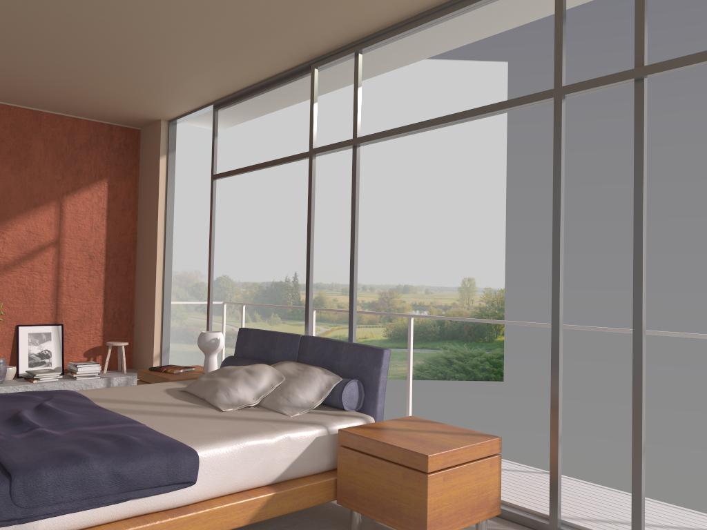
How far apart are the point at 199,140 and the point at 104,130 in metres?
17.4

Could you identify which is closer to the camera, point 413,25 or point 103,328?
point 413,25

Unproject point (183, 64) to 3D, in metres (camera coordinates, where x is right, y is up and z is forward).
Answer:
(-1.44, 1.70, 5.19)

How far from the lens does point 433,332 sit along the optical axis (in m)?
24.0

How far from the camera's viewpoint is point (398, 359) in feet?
78.4

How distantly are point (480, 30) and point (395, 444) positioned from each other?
9.87 feet

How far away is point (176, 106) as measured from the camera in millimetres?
6442

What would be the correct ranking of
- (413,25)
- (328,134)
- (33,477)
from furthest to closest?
(328,134) > (413,25) > (33,477)

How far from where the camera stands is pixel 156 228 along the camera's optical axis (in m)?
6.95

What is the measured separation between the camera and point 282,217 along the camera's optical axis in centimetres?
2391

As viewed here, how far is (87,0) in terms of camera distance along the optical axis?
4.03 metres

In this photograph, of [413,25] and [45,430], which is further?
[413,25]

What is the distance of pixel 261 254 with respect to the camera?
23837mm

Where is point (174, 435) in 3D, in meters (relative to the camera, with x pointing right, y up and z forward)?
(-0.88, -0.83, 2.99)

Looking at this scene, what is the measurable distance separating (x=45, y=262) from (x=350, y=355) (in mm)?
4389

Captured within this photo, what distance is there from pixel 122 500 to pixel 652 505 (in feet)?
9.58

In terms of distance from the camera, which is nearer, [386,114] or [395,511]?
[395,511]

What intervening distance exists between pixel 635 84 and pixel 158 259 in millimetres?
5360

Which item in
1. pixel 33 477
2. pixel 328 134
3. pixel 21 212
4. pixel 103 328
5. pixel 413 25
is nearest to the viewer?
pixel 33 477

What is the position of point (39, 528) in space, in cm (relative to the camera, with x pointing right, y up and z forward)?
(-120, -101, 234)

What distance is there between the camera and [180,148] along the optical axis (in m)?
23.9

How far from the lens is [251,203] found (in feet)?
78.3

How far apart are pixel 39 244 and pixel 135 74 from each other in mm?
2383
